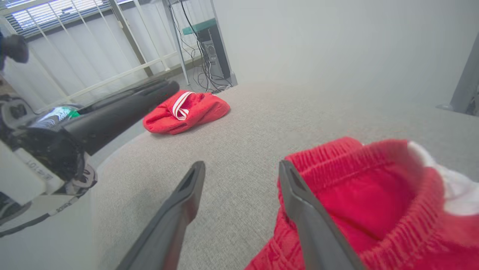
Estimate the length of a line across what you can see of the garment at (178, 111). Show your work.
Real size ≈ 16.2 cm
Opposite edges: (143, 124), (218, 97)
Apparent size = √((218 − 143)² + (124 − 97)²) = 80 px
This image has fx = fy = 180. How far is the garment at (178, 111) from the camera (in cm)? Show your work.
Distance = focal length × real size ÷ apparent size = 180 × 16.2 ÷ 80 = 36.5 cm
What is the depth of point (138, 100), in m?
0.179
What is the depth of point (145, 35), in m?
2.384
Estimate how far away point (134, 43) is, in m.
2.332
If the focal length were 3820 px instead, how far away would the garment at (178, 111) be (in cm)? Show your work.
Distance = focal length × real size ÷ apparent size = 3820 × 16.2 ÷ 80 = 773.5 cm
